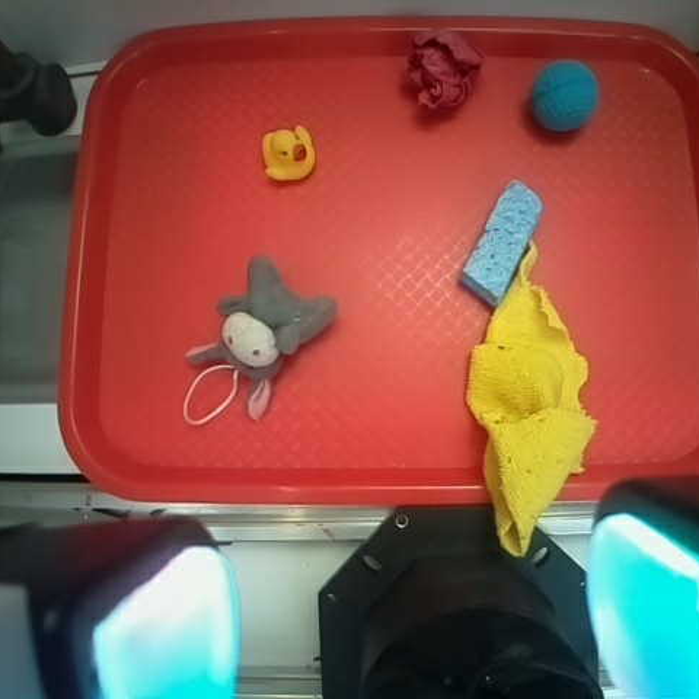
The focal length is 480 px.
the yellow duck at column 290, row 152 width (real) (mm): 33
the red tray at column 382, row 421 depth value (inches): 11.8
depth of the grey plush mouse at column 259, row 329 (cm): 27.1
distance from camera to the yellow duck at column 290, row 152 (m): 0.303
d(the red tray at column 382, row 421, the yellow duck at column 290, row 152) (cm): 18.1
